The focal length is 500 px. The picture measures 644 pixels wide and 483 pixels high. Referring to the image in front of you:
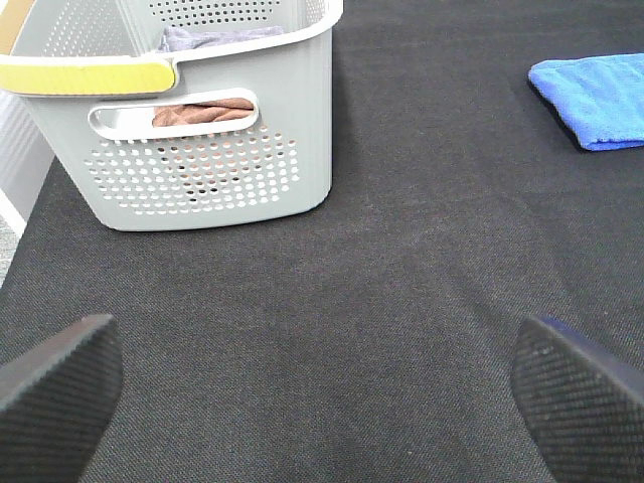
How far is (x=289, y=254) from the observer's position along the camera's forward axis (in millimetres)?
416

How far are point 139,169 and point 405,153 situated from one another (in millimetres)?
247

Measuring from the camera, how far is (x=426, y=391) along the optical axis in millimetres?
336

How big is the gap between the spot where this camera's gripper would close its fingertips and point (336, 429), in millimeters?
230

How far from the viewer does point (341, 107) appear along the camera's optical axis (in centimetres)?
53.7

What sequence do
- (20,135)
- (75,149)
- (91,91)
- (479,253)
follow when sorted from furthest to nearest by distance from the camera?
1. (20,135)
2. (479,253)
3. (75,149)
4. (91,91)

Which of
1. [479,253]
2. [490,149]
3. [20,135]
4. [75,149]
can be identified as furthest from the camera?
[20,135]

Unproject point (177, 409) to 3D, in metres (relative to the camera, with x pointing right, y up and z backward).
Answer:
(-0.097, -0.129, -0.341)

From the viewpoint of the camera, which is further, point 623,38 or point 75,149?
point 623,38

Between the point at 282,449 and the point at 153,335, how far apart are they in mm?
132

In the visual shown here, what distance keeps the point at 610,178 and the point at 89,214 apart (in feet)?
1.56

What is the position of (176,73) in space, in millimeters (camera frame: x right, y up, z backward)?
(-88, 89, -305)

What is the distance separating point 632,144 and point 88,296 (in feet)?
1.64

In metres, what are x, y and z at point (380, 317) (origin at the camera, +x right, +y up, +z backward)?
(0.046, -0.074, -0.373)

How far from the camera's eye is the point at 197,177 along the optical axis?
38.5 centimetres

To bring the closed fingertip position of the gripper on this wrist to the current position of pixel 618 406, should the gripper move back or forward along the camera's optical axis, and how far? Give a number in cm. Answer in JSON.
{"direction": "back", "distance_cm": 3.5}

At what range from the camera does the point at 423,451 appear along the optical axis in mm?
312

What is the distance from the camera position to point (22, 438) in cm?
8.1

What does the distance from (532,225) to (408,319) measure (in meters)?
0.14

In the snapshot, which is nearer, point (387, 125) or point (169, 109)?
point (169, 109)

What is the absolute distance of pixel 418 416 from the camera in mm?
327

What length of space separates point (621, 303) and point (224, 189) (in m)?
0.31

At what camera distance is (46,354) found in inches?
3.63

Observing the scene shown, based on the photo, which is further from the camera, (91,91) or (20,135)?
(20,135)

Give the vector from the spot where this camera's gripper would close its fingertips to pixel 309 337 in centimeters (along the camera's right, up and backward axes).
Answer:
(-0.8, -5.5, -24.5)

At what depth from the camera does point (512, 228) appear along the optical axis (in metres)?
0.42

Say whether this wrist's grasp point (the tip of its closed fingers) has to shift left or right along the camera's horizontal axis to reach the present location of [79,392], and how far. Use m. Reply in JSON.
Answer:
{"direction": "left", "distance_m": 0.047}
